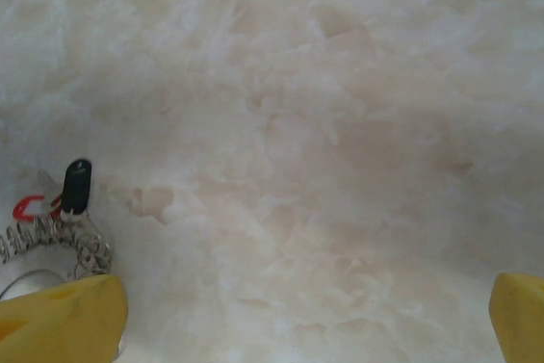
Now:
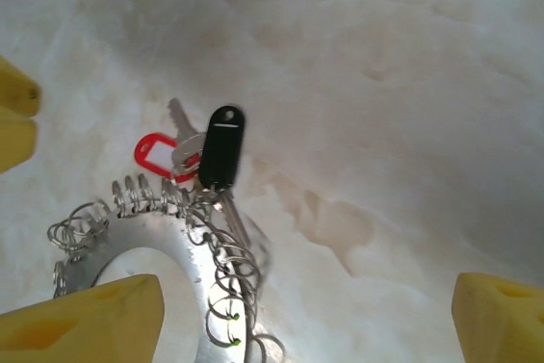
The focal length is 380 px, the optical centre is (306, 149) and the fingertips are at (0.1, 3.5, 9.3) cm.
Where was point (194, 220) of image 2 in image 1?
[64, 240]
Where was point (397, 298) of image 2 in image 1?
[192, 225]
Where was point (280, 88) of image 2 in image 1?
[111, 138]
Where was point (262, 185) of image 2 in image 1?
[106, 197]
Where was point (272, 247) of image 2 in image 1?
[117, 232]
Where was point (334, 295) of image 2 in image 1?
[156, 240]
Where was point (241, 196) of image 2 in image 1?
[93, 210]
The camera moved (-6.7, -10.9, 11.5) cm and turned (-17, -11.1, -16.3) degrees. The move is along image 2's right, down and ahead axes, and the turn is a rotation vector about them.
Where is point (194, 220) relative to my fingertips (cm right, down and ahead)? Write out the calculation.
Match in image 1: (64, 240)
Lens distortion: small
With the camera's turn undone = (64, 240) rotated by (17, 11.1, 16.3) degrees = (158, 69)
Shift in y = 69 − 220 = -151 px
Pixels from centre = 69 − 149 = -80 px
Depth = (focal length × move down − pixels from centre × move ahead) ÷ shift = (380 × (-10.9) − (-80) × 11.5) ÷ (-151) = (-4142 − (-920)) ÷ (-151) = -3222 ÷ (-151) = 21.3 cm
Right of the camera = (x − centre x) × depth ÷ focal length = (194 − 306) × 21.3 ÷ 380 = -6.3 cm
Down from the camera = (y − centre y) × depth ÷ focal length = (220 − 149) × 21.3 ÷ 380 = 4.0 cm
Offset = (right, down, depth) − fingertips = (-6.3, 4.0, 21.3) − (0.1, 3.5, 9.3) = (-6.4, 0.5, 12.0) cm
If I closed now, would that point be between the fingertips? no
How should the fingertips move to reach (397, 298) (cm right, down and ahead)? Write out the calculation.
Match in image 1: (192, 225)
Lens distortion: small
With the camera's turn undone = (192, 225) rotated by (17, 11.1, 16.3) degrees = (268, 88)
Shift in y = 88 − 298 = -210 px
Pixels from centre = 88 − 149 = -61 px
Depth = (focal length × move down − pixels from centre × move ahead) ÷ shift = (380 × (-10.9) − (-61) × 11.5) ÷ (-210) = (-4142 − (-701.5)) ÷ (-210) = -3440.5 ÷ (-210) = 16.4 cm
Right of the camera = (x − centre x) × depth ÷ focal length = (397 − 306) × 16.4 ÷ 380 = 3.9 cm
Down from the camera = (y − centre y) × depth ÷ focal length = (298 − 149) × 16.4 ÷ 380 = 6.4 cm
Offset = (right, down, depth) − fingertips = (3.9, 6.4, 16.4) − (0.1, 3.5, 9.3) = (3.8, 2.9, 7.1) cm
If I closed now, would that point be between the fingertips? no
